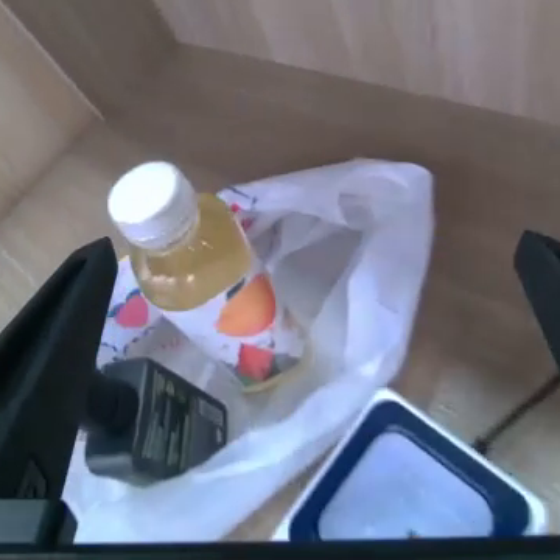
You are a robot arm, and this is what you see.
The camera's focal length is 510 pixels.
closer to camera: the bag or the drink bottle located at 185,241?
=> drink bottle
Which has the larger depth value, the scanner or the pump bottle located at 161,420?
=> pump bottle
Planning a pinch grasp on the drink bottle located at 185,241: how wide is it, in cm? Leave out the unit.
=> 5.7
